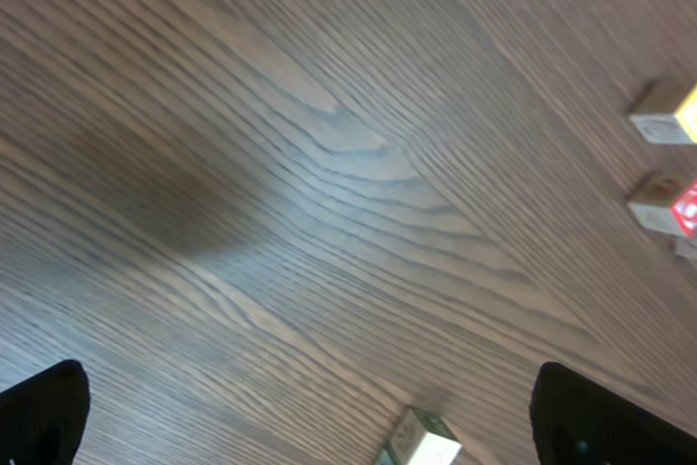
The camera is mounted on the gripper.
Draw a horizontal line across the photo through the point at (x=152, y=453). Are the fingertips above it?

Yes.

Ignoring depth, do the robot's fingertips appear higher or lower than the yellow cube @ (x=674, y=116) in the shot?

The robot's fingertips are lower in the shot.

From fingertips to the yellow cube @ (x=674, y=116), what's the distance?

That's about 301 millimeters.

